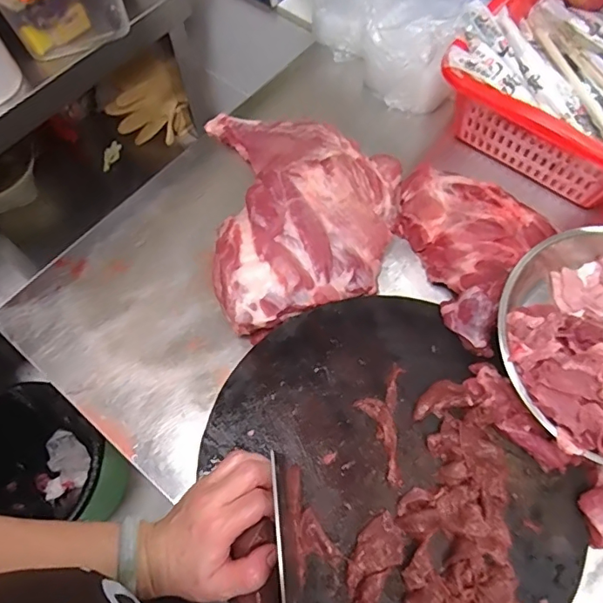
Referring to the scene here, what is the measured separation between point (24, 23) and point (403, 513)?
0.826 metres

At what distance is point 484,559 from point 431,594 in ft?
0.170

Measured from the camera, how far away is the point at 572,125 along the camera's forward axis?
0.523 meters

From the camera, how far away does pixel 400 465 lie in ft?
1.479

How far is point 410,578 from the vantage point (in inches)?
15.84

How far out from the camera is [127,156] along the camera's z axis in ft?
3.690

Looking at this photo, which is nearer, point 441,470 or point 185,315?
point 441,470

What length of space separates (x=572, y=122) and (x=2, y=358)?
1.300m

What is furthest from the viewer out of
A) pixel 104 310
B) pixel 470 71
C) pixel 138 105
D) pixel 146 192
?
pixel 138 105

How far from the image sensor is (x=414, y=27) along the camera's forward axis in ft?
1.802

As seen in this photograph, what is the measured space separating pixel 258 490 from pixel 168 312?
0.828ft

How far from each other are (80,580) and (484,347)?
1.217 feet

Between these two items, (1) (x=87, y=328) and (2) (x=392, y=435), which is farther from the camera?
(1) (x=87, y=328)

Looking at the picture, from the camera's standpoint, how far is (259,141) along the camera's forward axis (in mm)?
632

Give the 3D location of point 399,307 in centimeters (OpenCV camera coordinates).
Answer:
(9.8, 0.6, 49.9)

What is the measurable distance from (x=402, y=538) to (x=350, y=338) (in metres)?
0.181

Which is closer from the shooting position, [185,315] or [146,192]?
[185,315]

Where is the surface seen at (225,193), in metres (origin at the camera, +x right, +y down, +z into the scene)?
(-0.096, -0.137, 0.632)

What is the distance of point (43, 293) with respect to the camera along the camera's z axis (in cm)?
58.7

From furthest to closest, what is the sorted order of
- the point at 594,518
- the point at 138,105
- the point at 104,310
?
1. the point at 138,105
2. the point at 104,310
3. the point at 594,518

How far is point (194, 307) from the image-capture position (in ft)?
1.876

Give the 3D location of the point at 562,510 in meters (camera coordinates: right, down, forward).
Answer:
(0.220, 0.176, 0.422)

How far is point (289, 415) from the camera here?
47.2cm
